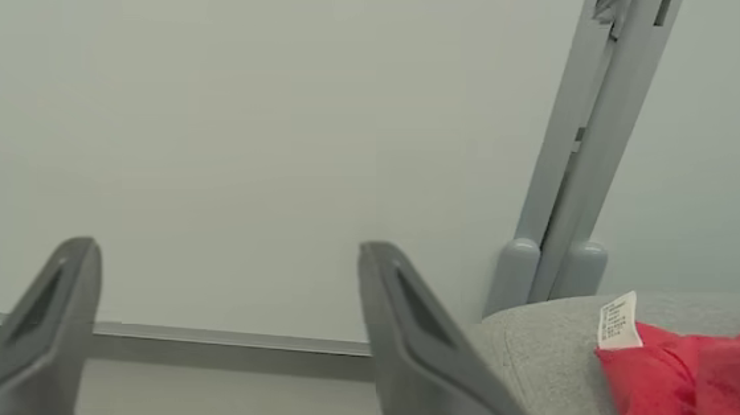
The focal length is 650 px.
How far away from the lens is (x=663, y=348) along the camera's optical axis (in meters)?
0.354

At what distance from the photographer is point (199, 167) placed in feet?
2.126

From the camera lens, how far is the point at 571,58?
650 millimetres

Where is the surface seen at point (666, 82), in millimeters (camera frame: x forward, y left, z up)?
(671, -264, 115)

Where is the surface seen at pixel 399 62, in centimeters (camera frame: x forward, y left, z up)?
(62.7, -2.5, 13.4)

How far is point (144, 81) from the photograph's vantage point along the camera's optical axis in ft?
1.960

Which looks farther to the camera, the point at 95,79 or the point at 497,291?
the point at 497,291

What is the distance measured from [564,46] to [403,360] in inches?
23.67

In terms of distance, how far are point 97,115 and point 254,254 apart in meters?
0.226

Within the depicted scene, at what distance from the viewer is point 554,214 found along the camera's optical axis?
739mm

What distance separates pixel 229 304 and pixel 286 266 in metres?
0.084

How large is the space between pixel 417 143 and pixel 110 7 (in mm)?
322

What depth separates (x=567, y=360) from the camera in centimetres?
40.8

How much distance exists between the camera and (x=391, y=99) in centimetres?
64.3

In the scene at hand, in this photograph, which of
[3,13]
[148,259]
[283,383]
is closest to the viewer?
[3,13]

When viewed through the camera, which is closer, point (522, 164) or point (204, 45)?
point (204, 45)

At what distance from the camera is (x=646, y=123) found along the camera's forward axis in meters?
0.689
